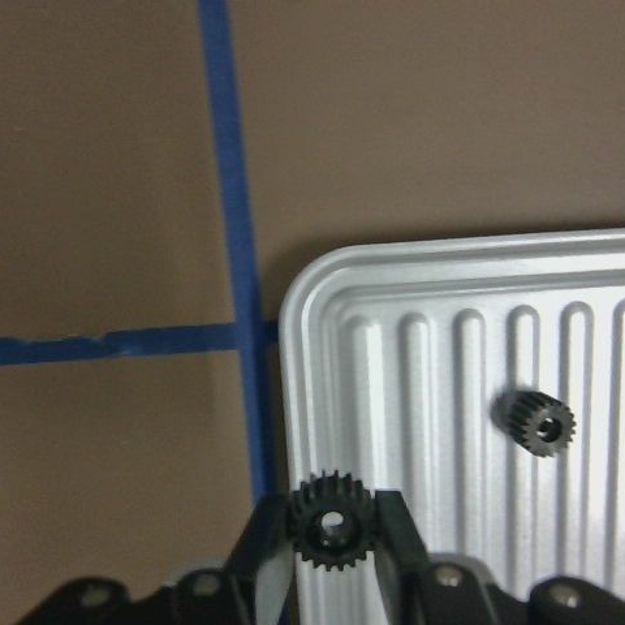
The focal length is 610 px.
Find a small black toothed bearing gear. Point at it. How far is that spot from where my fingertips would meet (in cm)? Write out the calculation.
Where the fingertips would meet: pixel (325, 530), depth ≈ 16.0 cm
Small black toothed bearing gear: pixel (332, 508), depth ≈ 14.6 cm
Ahead = object depth − fingertip depth = 14.6 − 16.0 = -1.4 cm
Right of the fingertips ≈ 0.1 cm
Down from the fingertips ≈ -1.0 cm
Distance = √(ahead² + right² + down²) = √((-1.4)² + 0.1² + (-1.0)²) = 1.7 cm
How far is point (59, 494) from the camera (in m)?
0.23
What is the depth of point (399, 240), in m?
0.22
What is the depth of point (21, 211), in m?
0.21
